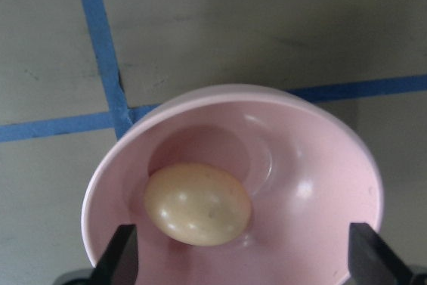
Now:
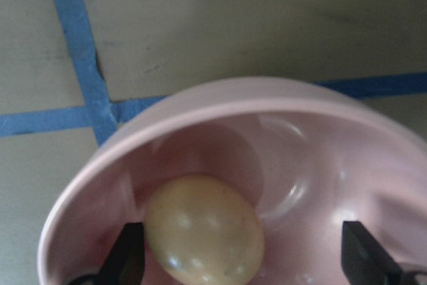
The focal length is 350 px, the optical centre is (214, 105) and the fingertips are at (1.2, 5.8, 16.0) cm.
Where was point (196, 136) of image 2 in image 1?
[191, 132]
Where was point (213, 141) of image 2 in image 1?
[205, 135]
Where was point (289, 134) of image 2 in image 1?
[260, 126]
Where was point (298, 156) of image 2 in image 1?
[268, 143]
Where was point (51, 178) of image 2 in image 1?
[80, 169]
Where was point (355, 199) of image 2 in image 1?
[311, 173]
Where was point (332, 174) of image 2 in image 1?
[293, 153]
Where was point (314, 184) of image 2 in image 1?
[282, 163]
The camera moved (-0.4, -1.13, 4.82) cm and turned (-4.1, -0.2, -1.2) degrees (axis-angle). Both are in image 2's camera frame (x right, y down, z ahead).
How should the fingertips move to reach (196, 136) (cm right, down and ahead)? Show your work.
Match in image 1: (191, 132)
Lens distortion: small
Without the rotation = (191, 132) rotated by (4.1, 0.2, 1.2) degrees = (192, 106)
Disparity in y = 106 - 136 = -30 px
Pixels from centre = 106 - 105 = 1 px
Depth = (focal length * move down - pixels from centre * move ahead) / disparity = (350 * (-1.13) - 1 * 4.82) / (-30) = (-395.5 - 4.82) / (-30) = -400.32 / (-30) = 13.3 cm
Right of the camera = (x - centre x) * depth / focal length = (196 - 214) * 13.3 / 350 = -0.7 cm
Down from the camera = (y - centre y) * depth / focal length = (136 - 105) * 13.3 / 350 = 1.2 cm
From the fingertips = (right, down, depth) - fingertips = (-0.7, 1.2, 13.3) - (1.2, 5.8, 16.0) = (-1.9, -4.6, -2.7) cm
Between the fingers? no
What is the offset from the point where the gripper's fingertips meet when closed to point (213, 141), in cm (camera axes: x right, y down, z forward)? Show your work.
Match in image 1: (205, 135)
Lens distortion: small
Without the rotation = (205, 135) rotated by (4.1, 0.2, 1.2) degrees = (206, 110)
Disparity in y = 110 - 141 = -31 px
Pixels from centre = 110 - 105 = 5 px
Depth = (focal length * move down - pixels from centre * move ahead) / disparity = (350 * (-1.13) - 5 * 4.82) / (-31) = (-395.5 - 24.1) / (-31) = -419.6 / (-31) = 13.5 cm
Right of the camera = (x - centre x) * depth / focal length = (213 - 214) * 13.5 / 350 = 0.0 cm
Down from the camera = (y - centre y) * depth / focal length = (141 - 105) * 13.5 / 350 = 1.4 cm
From the fingertips = (right, down, depth) - fingertips = (0.0, 1.4, 13.5) - (1.2, 5.8, 16.0) = (-1.2, -4.4, -2.5) cm
Between the fingers? no
